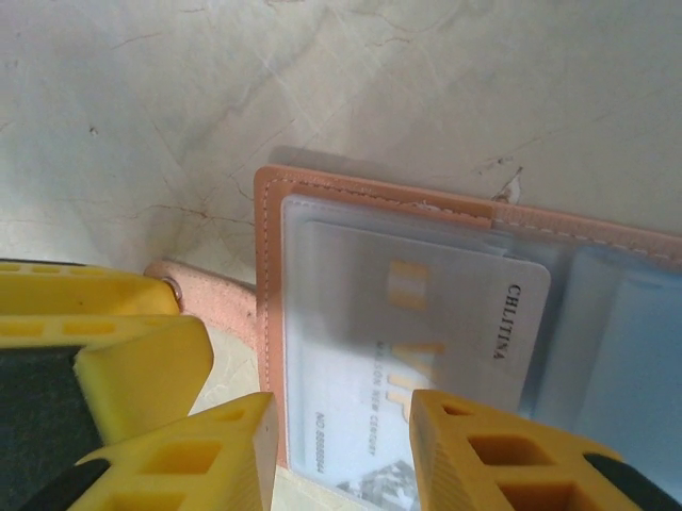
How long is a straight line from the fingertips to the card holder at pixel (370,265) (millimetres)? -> About 34 millimetres.
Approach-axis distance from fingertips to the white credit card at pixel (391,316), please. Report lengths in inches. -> About 0.6 inches.
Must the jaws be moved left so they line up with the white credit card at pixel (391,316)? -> No.
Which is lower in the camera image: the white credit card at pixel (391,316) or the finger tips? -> The finger tips.
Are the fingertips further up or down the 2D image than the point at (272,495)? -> Up.
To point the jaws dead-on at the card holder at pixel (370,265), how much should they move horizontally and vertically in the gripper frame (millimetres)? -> Right: 6 millimetres, up: 27 millimetres.
